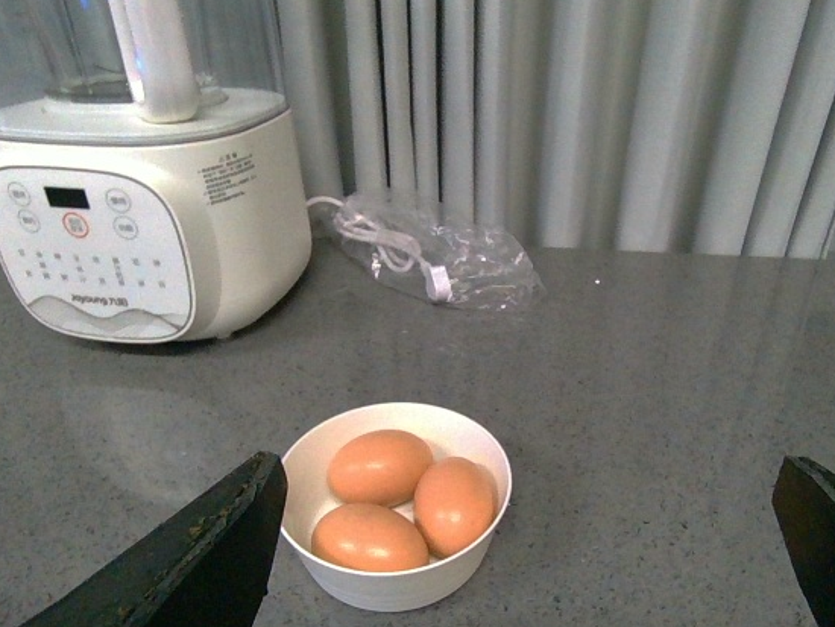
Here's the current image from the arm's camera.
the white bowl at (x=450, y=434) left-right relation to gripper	Left
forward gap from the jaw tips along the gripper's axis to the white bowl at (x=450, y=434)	19.7 cm
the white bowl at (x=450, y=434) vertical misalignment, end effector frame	Down by 15.3 cm
